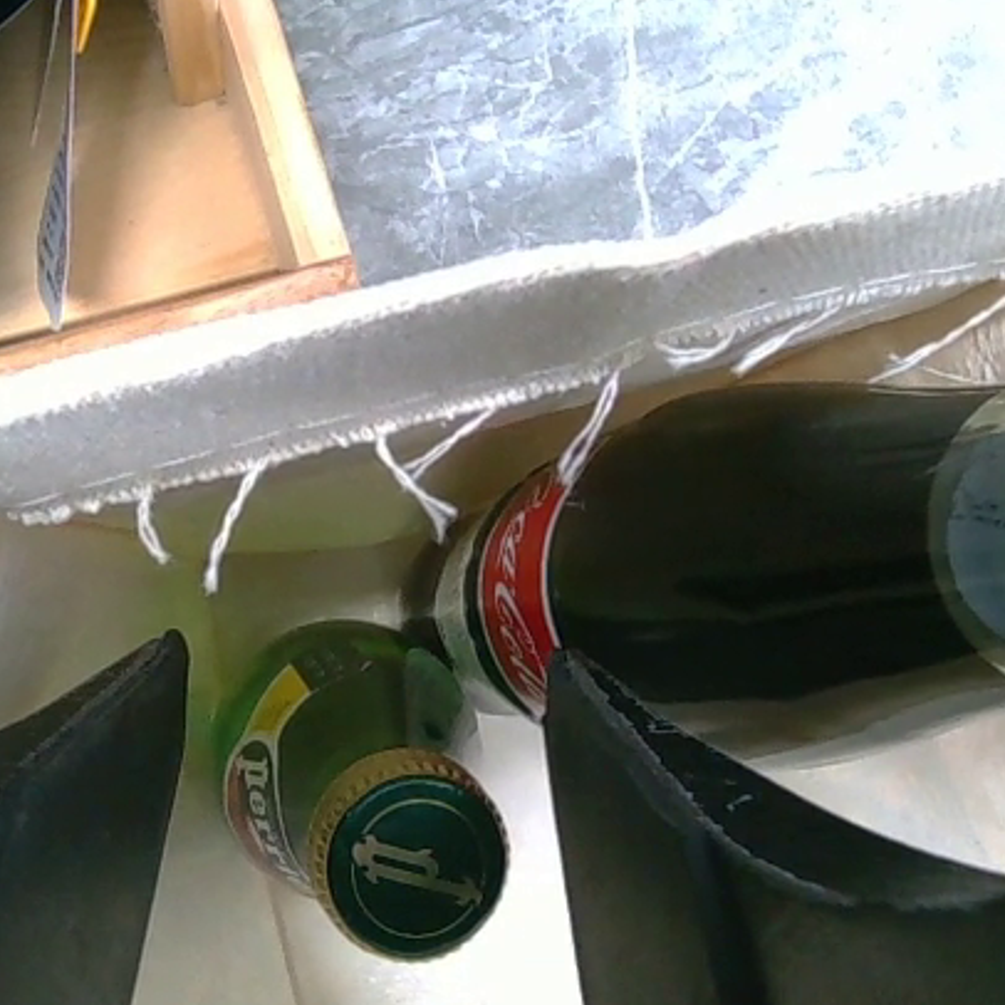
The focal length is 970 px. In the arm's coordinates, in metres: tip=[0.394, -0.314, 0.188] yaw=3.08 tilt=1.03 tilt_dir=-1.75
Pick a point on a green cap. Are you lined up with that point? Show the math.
Green cap: at (409, 832)
Where the gripper would land if lowered straight down: (329, 672)
Gap right in the image ~ 0.004 m
Gap up in the image ~ -0.023 m
Image right, in the arm's axes = (cos(yaw), sin(yaw)) = (cos(3.08), sin(3.08)) = (-0.998, 0.062)
Image up, in the arm's axes = (-sin(yaw), cos(yaw)) = (-0.062, -0.998)
Move = gap right * image right + gap up * image up = 0.004 * (-0.998, 0.062) + (-0.023) * (-0.062, -0.998) = (-0.003, 0.023) m
New position = tip + move = (0.394, -0.314) + (-0.003, 0.023) = (0.391, -0.291) m
Length of the move = sqrt((-0.003)**2 + 0.023**2) = 0.023 m
Lined up (within 0.02 m)? 0.023 >= 0.02, so no
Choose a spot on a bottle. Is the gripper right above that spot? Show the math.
Bottle: at (352, 805)
Where the gripper would land if lowered straight down: (329, 672)
Gap right in the image ~ -0.003 m
Gap up in the image ~ -0.019 m
Image right, in the arm's axes = (cos(yaw), sin(yaw)) = (cos(3.08), sin(3.08)) = (-0.998, 0.062)
Image up, in the arm's axes = (-sin(yaw), cos(yaw)) = (-0.062, -0.998)
Move = gap right * image right + gap up * image up = -0.003 * (-0.998, 0.062) + (-0.019) * (-0.062, -0.998) = (0.004, 0.019) m
New position = tip + move = (0.394, -0.314) + (0.004, 0.019) = (0.398, -0.295) m
Length of the move = sqrt(0.004**2 + 0.019**2) = 0.019 m
Lined up (within 0.02 m)? 0.019 < 0.02, so yes
